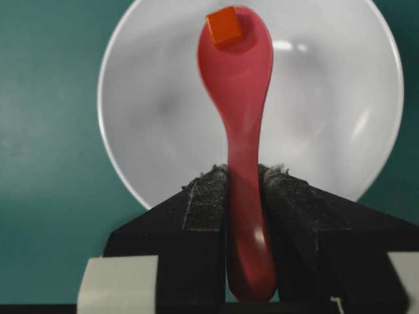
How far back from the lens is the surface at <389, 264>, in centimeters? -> 7.6 cm
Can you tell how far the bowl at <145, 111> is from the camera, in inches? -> 9.6 in
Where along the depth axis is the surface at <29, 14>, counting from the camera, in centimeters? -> 30.7 cm
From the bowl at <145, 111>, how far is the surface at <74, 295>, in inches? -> 5.4 in
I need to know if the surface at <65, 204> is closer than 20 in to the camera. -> yes
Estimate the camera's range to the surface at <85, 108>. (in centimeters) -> 29.5 cm
